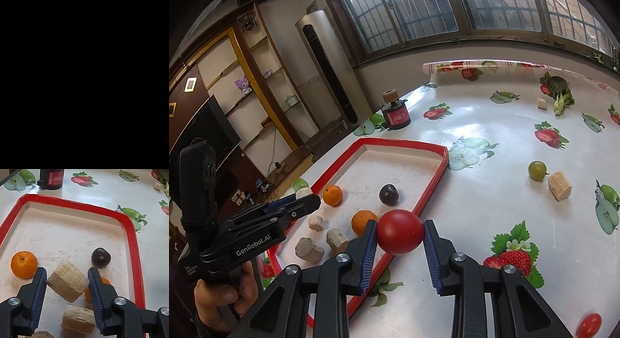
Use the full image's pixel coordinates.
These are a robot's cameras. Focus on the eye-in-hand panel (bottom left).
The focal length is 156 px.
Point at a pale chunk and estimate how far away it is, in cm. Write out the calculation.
Location: (68, 283)
Endpoints: (54, 269), (81, 294)
Span in the image = sqrt((81 - 54)**2 + (294 - 269)**2) = 37 px
Real span ~ 2.6 cm
Depth = focal length * real span / span in the image = 156 * 2.6 / 37 = 11.0 cm
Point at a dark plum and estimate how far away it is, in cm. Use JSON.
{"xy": [100, 257], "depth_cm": 20.9}
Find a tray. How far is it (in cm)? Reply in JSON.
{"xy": [134, 247], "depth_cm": 22.7}
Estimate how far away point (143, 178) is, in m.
0.507
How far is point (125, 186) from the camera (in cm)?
42.5
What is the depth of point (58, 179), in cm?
34.0
